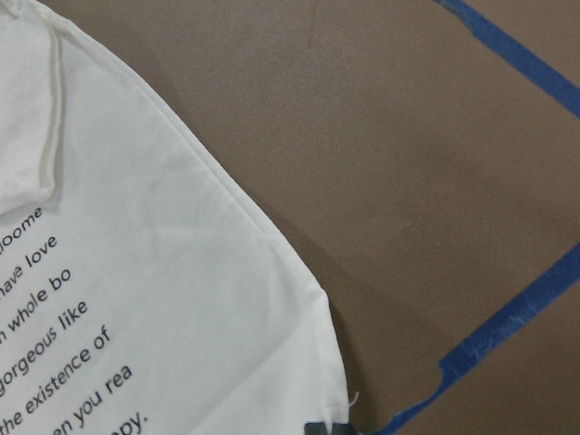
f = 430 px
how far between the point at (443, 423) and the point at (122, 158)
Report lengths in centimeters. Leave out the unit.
20.9
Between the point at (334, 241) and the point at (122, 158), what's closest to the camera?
point at (334, 241)
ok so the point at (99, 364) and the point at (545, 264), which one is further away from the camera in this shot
point at (99, 364)
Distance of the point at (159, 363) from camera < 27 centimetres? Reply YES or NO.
YES
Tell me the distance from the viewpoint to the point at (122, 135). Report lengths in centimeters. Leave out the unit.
24.9
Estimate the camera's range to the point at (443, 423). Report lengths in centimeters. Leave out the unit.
17.3
